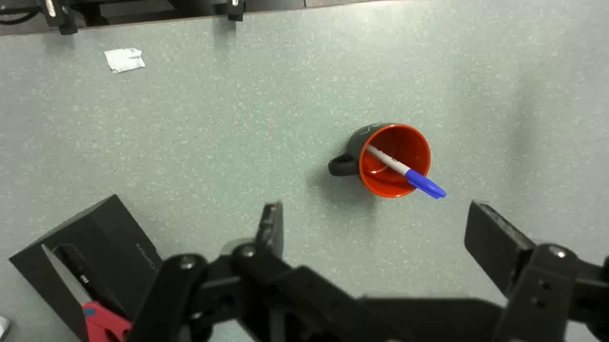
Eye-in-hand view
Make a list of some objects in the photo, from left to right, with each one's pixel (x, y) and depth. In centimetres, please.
1. black box: [103, 245]; 39.4 cm
2. white paper scrap: [121, 60]; 41.8 cm
3. black mug: [405, 143]; 44.6 cm
4. blue marker: [414, 178]; 39.4 cm

